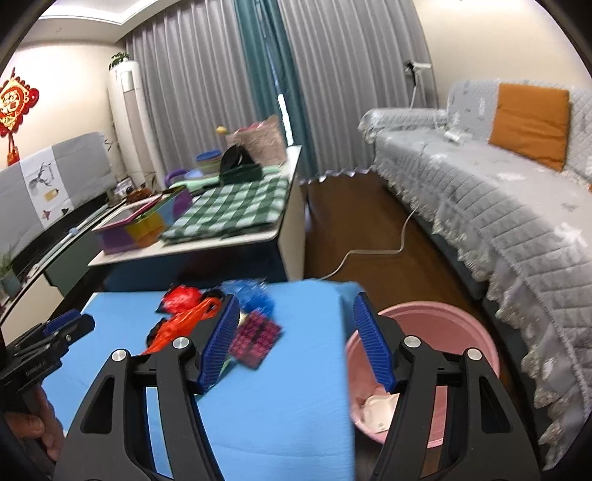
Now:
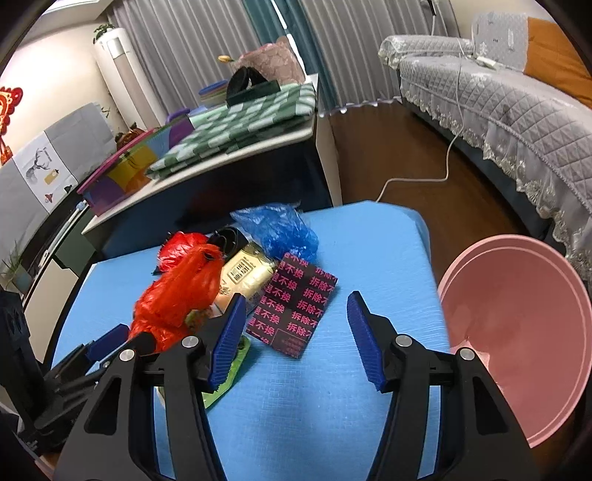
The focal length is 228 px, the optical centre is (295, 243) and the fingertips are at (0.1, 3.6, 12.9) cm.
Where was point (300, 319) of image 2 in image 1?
[258, 348]
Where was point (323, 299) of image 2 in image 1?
[273, 338]
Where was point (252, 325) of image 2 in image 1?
[231, 348]
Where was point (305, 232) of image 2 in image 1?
[265, 299]
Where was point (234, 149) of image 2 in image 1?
[224, 237]
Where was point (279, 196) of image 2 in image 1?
[252, 269]
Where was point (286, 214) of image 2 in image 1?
[255, 287]
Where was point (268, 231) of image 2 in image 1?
[243, 296]
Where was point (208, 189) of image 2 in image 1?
[203, 257]
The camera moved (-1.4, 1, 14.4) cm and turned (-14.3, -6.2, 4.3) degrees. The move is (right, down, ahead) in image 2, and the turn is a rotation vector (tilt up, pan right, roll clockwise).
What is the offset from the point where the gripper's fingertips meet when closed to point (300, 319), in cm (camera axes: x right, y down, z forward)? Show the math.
Match in image 1: (258, 348)
Lens distortion: too large to triangulate
Depth by eye ≈ 17.8 cm
Right of the camera ≈ 0.4 cm
Down from the camera ≈ 6.2 cm
From the fingertips = (right, down, depth) − fingertips = (0.4, 6.2, 17.8) − (0.1, 3.6, 12.9) = (0.3, 2.6, 4.9) cm
Would closing now pinch that exact spot? no
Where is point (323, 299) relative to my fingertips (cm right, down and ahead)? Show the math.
Match in image 1: (273, 338)
Lens distortion: too large to triangulate
Depth by eye ≈ 18.5 cm
Right of the camera ≈ 2.3 cm
Down from the camera ≈ 4.7 cm
From the fingertips = (right, down, depth) − fingertips = (2.3, 4.7, 18.5) − (0.1, 3.6, 12.9) = (2.2, 1.1, 5.6) cm
Would closing now pinch that exact spot? no
